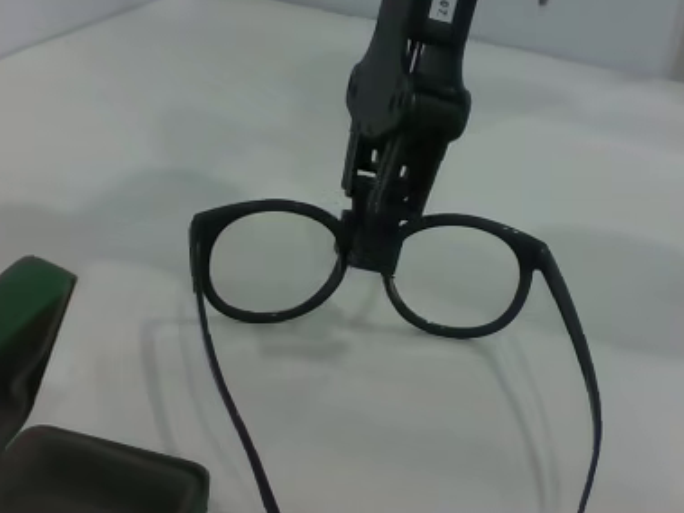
How long would a straight line from the spot at pixel [596, 315] to the spot at pixel [55, 93] be in centimetres? Answer: 36.2
How long would a straight line from the spot at pixel [628, 477] to the spot at pixel [139, 266] be in centimetres? Answer: 22.9
How long would a straight line from the spot at pixel [195, 324] to the spot at pixel [242, 168] be in centimetres? Answer: 17.0
What's the depth of the spot at pixel [139, 266] in this frame in centimetres? Answer: 49.5
Looking at this photo, is the spot at pixel [628, 477] farther from the camera than the spot at pixel [542, 56]? Answer: No.
What depth would a depth sensor at the camera report for the spot at pixel [242, 168] in centimetres? Answer: 60.8
Figure out whether the spot at pixel [596, 315] or the spot at pixel [55, 93] is nearer the camera. Answer: spot at pixel [596, 315]
Quick sanity check: the spot at pixel [195, 324] more than 30 centimetres out from the camera? Answer: Yes.
